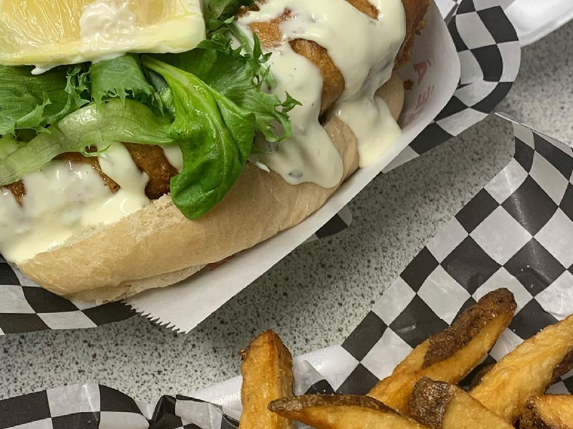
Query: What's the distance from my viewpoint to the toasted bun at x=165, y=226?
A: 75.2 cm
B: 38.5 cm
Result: B
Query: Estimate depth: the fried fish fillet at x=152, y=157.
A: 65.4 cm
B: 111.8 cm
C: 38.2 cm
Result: C
